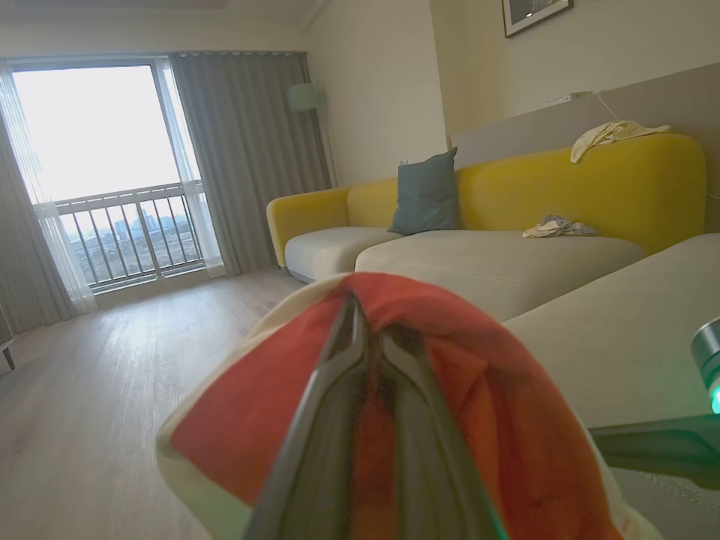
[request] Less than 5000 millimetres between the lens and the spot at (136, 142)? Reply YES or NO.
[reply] YES
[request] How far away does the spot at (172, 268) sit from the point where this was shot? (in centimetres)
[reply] About 349.3 centimetres.
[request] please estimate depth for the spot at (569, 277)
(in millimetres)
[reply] Maybe 970 millimetres.
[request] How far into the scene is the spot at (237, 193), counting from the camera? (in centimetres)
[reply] Depth: 363.1 centimetres.
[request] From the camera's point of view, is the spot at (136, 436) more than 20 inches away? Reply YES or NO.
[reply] YES
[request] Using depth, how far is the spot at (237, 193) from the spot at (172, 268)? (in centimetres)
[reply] 91.8 centimetres
